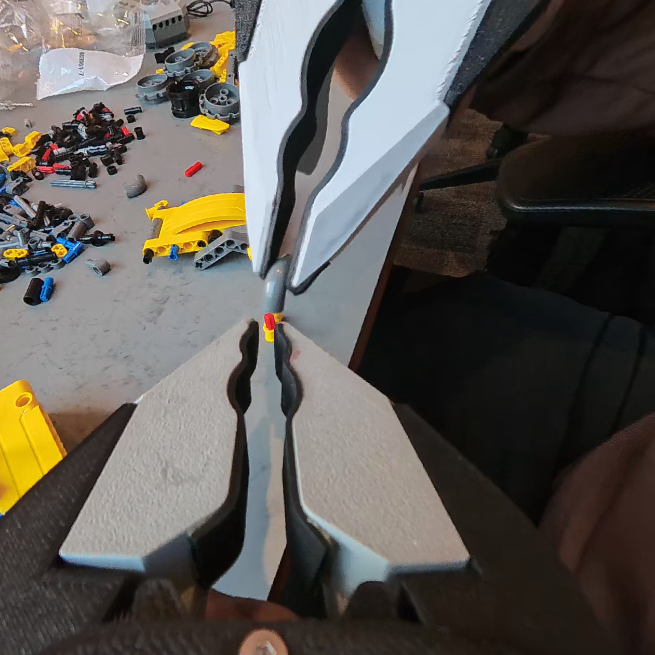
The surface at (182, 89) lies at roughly 38.0cm from the camera.
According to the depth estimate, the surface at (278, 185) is 13.1cm from the camera.
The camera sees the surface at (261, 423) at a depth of 17.7cm.
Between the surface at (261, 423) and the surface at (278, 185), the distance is 9.8cm.
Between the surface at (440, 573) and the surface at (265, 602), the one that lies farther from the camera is the surface at (265, 602).
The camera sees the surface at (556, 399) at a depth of 28.2cm.
